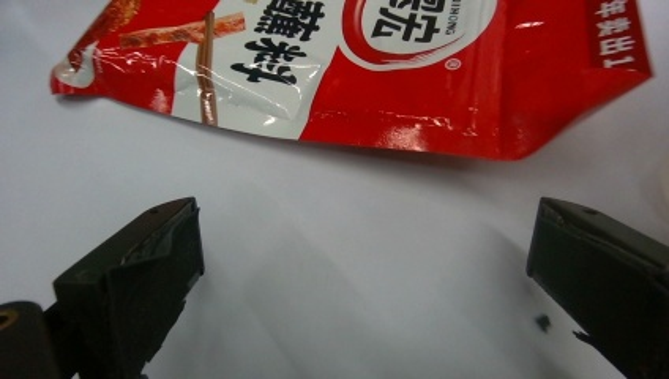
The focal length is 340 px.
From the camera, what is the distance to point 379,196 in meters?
0.118

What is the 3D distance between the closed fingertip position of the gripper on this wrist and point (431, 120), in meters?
0.038

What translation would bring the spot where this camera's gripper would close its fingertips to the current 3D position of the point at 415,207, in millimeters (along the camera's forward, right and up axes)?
(3, 19, 0)

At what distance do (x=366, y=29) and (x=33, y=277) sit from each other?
0.157 meters

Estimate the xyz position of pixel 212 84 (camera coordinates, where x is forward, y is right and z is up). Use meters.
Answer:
(0.137, -0.049, 0.042)

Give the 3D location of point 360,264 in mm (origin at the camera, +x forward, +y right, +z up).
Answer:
(109, 8, -24)

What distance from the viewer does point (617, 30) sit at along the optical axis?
0.102 m

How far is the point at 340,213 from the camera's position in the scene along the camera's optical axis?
117mm

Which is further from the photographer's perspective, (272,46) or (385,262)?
(272,46)

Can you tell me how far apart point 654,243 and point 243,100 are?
0.421 feet

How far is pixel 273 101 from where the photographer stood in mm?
134

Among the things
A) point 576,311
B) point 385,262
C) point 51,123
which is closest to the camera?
point 576,311

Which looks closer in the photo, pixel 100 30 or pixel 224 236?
pixel 224 236

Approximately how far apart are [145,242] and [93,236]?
0.250 feet

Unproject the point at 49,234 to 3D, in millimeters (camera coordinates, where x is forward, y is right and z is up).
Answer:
(126, -105, -17)

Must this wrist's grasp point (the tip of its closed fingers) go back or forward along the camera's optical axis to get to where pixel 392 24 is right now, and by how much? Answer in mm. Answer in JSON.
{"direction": "forward", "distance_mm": 33}

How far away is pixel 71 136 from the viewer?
146mm

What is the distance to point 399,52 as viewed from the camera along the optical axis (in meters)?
0.135

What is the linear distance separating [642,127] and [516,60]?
0.050m

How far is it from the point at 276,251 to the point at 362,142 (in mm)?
47

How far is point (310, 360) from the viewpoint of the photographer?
0.098 metres

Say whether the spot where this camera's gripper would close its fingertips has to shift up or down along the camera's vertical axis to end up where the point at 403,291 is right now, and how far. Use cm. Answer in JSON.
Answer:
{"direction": "down", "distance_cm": 2.4}

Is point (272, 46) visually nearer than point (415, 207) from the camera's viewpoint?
No

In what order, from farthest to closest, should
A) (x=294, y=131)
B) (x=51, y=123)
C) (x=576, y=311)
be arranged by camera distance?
(x=51, y=123), (x=294, y=131), (x=576, y=311)

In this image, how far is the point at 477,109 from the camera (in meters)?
0.113

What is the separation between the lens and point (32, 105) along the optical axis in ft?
0.514

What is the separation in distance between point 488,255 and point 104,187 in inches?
5.56
